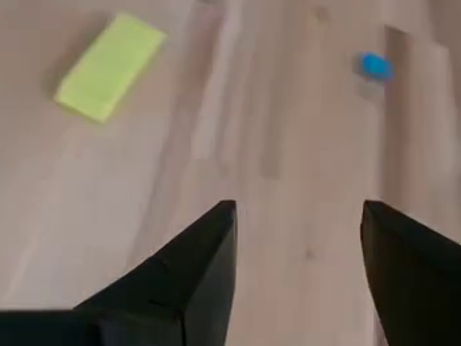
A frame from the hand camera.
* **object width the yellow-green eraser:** 0.9 inches
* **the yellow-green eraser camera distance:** 6.9 inches
